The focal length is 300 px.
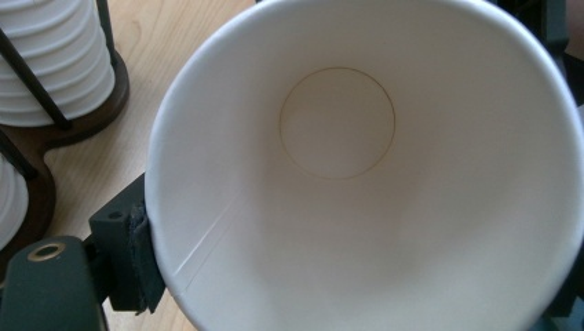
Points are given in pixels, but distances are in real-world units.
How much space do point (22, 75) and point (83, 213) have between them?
0.084m

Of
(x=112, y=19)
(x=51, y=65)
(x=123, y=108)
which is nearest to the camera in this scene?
(x=51, y=65)

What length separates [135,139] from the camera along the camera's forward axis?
219 millimetres

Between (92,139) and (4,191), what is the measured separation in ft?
0.220

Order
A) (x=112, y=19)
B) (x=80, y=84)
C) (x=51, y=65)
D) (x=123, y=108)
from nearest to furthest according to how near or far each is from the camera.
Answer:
(x=51, y=65)
(x=80, y=84)
(x=123, y=108)
(x=112, y=19)

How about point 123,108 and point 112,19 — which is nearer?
point 123,108

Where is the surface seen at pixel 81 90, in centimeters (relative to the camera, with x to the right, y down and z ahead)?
(-13.3, -4.8, 18.8)

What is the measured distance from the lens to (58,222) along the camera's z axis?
18.0 cm

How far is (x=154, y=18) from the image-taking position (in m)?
0.280

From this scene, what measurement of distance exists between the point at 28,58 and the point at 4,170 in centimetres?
5.8

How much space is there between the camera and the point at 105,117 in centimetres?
21.0

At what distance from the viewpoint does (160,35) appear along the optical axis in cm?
27.2

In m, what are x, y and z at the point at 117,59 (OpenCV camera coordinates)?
(-0.135, -0.082, 0.230)

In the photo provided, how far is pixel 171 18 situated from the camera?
28.6cm

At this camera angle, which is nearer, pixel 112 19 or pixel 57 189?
pixel 57 189

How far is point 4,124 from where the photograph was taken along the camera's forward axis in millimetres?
184

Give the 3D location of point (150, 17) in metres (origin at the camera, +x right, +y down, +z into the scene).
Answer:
(-0.133, -0.139, 0.279)

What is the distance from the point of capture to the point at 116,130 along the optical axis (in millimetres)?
218

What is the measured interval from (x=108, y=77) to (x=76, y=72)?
3.2 centimetres

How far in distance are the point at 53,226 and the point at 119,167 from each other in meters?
0.051

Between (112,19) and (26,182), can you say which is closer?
(26,182)

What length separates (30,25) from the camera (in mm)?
140

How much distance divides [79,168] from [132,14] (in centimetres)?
16.1
